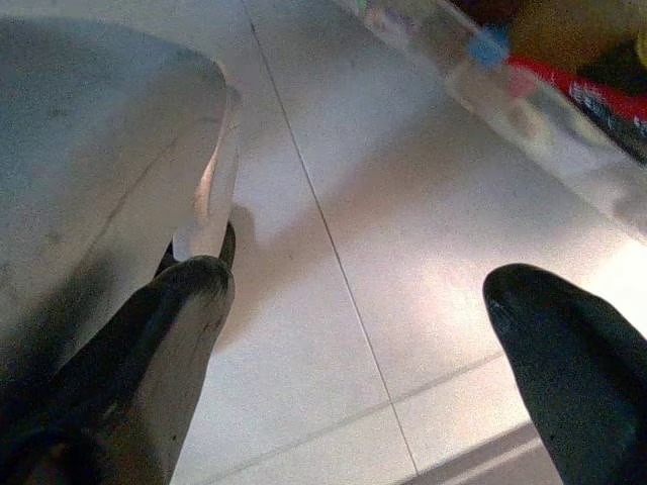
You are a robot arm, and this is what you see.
| camera depth of the pale floor tiles at (334, 131) | 528 mm |
| camera depth of pixel (395, 444) | 544 mm |
| camera depth of pixel (7, 214) | 79 mm |
| camera depth of pixel (240, 247) | 521 mm |
| camera depth of pixel (123, 352) | 64 mm |
| camera depth of pixel (281, 80) | 518 mm |
| distance from pixel (7, 214) to the pale floor tiles at (334, 131) | 475 mm |
